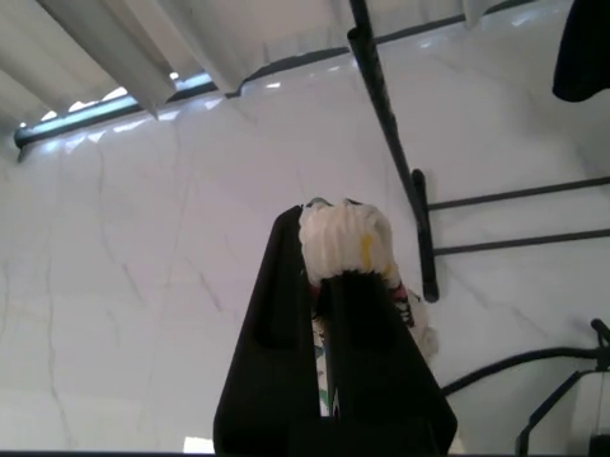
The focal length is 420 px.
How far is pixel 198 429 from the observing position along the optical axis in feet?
3.955

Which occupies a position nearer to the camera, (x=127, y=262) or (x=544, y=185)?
(x=544, y=185)

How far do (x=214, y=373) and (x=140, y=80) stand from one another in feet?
3.995

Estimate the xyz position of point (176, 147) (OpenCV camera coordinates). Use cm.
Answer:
(-55.6, -34.7, 174.0)

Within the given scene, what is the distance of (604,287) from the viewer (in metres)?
1.023

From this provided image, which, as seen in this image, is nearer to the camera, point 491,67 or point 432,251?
point 432,251

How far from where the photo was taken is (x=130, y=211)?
1.679 meters

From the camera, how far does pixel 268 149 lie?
5.118 ft

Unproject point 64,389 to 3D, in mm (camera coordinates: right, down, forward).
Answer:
(-870, 582, 1419)

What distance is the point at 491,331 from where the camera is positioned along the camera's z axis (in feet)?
3.496

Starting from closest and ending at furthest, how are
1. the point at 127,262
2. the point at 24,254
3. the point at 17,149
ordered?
1. the point at 127,262
2. the point at 24,254
3. the point at 17,149

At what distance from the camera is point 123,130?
1.908m

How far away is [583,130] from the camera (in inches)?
46.95

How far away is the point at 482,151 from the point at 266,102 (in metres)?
0.833

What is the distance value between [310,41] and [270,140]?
41.4 centimetres

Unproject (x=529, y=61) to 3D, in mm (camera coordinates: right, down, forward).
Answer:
(694, -521, 1340)

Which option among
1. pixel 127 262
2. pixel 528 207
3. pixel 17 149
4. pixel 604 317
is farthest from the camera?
pixel 17 149

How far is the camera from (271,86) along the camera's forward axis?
5.531 feet

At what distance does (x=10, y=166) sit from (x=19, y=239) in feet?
1.744

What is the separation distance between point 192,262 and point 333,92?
821 mm

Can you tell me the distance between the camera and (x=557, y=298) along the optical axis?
1.047 m

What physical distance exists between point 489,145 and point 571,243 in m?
0.358

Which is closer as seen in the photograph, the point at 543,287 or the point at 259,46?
the point at 543,287
